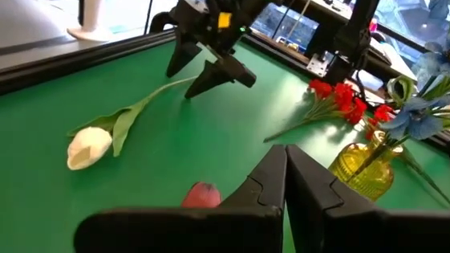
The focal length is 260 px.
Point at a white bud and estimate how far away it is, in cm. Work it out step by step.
Position in the image: (91, 141)
Edge pixels: (74, 169), (100, 128)
Apparent span = sqrt((100 - 74)^2 + (169 - 128)^2) = 49 px
Actual span ≈ 4.3 cm
Distance from the camera = focal length * actual span / apparent span = 260 * 4.3 / 49 = 22.8 cm
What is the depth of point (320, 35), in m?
1.061
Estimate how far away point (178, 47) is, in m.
0.427
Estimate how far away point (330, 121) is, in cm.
59.3
